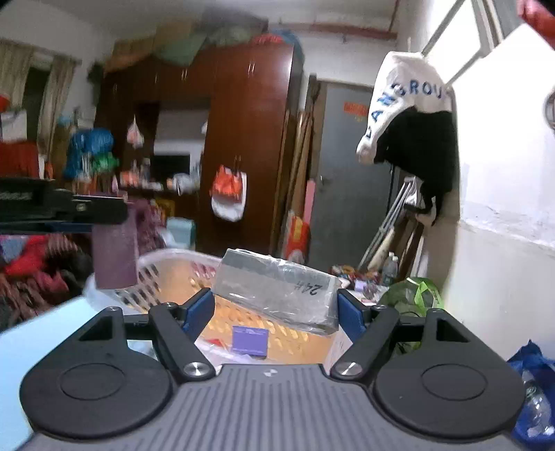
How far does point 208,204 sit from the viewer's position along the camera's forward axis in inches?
98.25

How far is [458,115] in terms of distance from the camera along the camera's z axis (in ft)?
2.966

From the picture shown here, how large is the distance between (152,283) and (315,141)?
2509mm

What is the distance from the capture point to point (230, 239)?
2.490 meters

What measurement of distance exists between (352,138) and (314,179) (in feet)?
1.889

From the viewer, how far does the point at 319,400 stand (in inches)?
1.84

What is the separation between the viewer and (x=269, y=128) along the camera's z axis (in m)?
2.248

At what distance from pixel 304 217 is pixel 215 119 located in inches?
52.81

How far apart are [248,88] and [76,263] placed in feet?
7.054

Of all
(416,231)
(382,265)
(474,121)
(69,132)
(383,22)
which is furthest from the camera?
(69,132)

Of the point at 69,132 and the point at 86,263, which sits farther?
the point at 69,132

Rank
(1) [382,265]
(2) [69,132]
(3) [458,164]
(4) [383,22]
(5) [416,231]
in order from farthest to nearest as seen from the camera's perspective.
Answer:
(2) [69,132] > (4) [383,22] > (1) [382,265] > (5) [416,231] > (3) [458,164]

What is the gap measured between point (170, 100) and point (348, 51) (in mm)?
2151

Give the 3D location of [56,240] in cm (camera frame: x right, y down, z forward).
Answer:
(-90.9, 3.7, 79.6)

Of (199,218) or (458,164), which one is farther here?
(199,218)

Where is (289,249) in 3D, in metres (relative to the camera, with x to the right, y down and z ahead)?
(0.143, 0.171, 2.540)

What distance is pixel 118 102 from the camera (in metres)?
2.600

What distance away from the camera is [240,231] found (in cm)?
245.9

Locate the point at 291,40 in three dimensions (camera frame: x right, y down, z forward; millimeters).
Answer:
(183, -2004, 2172)

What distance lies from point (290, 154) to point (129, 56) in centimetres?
260.7

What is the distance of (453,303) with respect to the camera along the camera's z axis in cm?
82.0

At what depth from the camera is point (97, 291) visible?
0.219 metres

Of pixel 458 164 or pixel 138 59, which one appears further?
pixel 138 59
